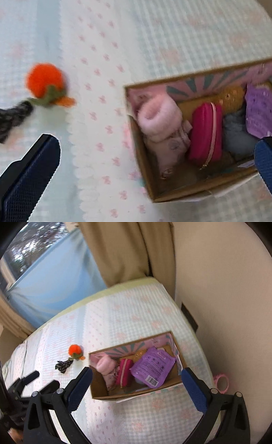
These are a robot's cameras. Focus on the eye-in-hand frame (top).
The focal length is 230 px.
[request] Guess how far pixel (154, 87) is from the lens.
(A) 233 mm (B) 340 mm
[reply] (B)
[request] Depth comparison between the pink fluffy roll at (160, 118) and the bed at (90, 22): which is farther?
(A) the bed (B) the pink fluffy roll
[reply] (A)
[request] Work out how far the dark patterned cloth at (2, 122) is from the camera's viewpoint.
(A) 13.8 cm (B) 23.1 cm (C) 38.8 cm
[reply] (C)
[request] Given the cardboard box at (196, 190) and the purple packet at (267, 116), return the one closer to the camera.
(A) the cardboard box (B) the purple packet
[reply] (A)
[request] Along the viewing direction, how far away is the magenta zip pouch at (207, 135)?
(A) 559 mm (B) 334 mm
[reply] (B)
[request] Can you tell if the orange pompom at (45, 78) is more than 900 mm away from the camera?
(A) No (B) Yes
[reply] (A)
